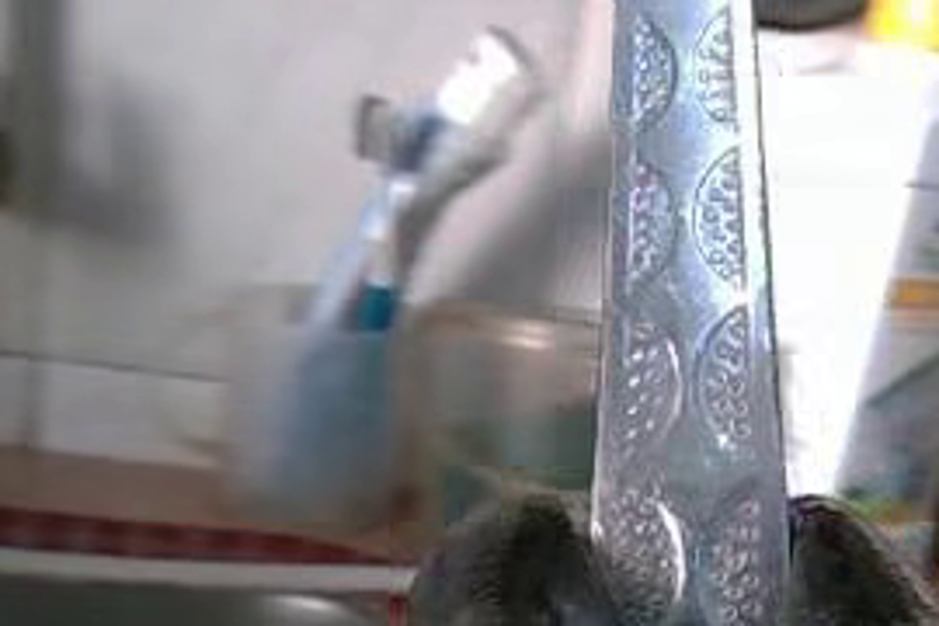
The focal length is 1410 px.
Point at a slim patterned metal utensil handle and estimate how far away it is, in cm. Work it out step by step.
Pixel: (690, 502)
Opposite edges: (603, 398), (777, 398)
Size in the image = 777 - 603 = 174 px
Physical size: about 1.2 cm
Distance from the camera = focal length * physical size / size in the image = 1410 * 1.2 / 174 = 9.7 cm
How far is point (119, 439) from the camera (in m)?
0.545
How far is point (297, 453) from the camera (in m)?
0.493
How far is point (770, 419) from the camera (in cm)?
9.7
